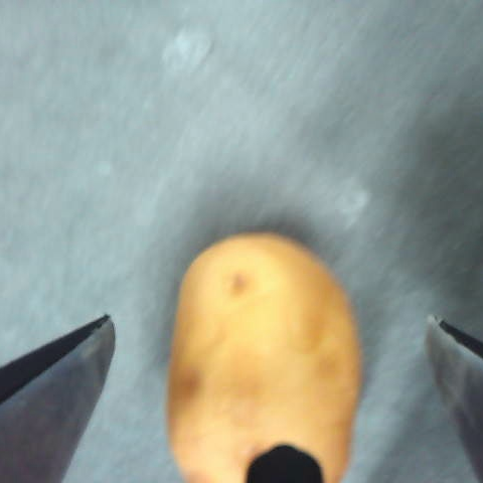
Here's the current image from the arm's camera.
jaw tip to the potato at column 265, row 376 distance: 0.9 centimetres
